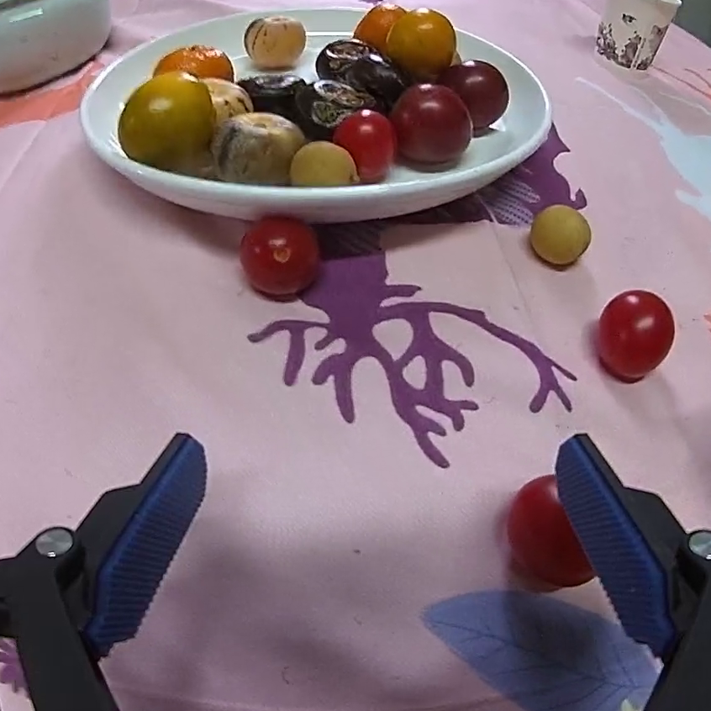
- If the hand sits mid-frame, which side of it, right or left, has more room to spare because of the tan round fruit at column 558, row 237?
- Left.
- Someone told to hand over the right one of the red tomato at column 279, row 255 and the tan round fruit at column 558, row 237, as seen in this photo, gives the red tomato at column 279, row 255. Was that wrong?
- Yes.
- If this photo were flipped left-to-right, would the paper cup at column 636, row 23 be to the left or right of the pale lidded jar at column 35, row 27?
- Left.
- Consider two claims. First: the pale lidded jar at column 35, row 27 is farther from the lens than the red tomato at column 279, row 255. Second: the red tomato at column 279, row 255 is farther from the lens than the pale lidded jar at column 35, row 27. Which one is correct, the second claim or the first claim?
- The first claim.
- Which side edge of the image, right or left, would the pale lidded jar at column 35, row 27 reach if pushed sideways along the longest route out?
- Right.
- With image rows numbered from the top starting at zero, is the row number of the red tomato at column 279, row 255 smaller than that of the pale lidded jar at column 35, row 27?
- No.
